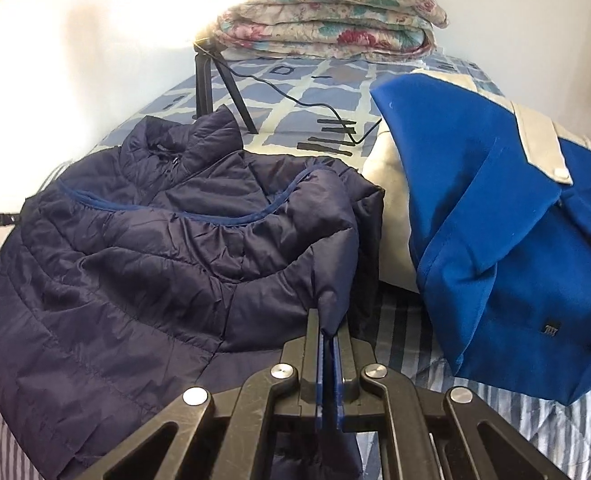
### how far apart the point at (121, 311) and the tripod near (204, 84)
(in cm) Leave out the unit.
31.2

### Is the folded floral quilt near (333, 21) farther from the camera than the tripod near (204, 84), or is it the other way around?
folded floral quilt

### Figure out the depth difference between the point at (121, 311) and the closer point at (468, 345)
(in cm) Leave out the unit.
5.8

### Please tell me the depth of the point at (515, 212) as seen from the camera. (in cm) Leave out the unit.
12.8

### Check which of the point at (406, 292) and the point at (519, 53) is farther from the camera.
point at (519, 53)

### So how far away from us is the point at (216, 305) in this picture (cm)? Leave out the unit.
17.1

